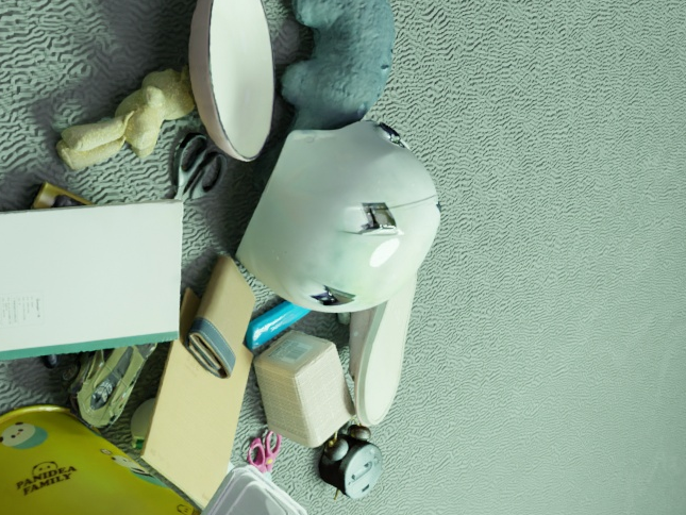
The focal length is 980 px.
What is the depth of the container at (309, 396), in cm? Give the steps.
Opposite edges: (289, 331), (318, 446)
True size across the view ≈ 14.9 cm
Size in the image = √((318 - 289)² + (446 - 331)²) = 119 px
Depth = focal length · true size / size in the image = 980 · 14.9 / 119 = 122.7 cm
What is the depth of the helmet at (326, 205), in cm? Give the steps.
Opposite edges: (386, 125), (302, 308)
True size across the view ≈ 22.9 cm
Size in the image = √((386 - 302)² + (308 - 125)²) = 201 px
Depth = focal length · true size / size in the image = 980 · 22.9 / 201 = 111.7 cm
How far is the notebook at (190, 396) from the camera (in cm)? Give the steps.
Opposite edges: (246, 287), (189, 499)
True size across the view ≈ 24.7 cm
Size in the image = √((246 - 189)² + (499 - 287)²) = 220 px
Depth = focal length · true size / size in the image = 980 · 24.7 / 220 = 110.0 cm
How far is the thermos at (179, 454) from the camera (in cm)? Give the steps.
Opposite edges: (198, 385), (198, 506)
True size across the view ≈ 14.2 cm
Size in the image = 506 - 385 = 121 px
Depth = focal length · true size / size in the image = 980 · 14.2 / 121 = 115.0 cm
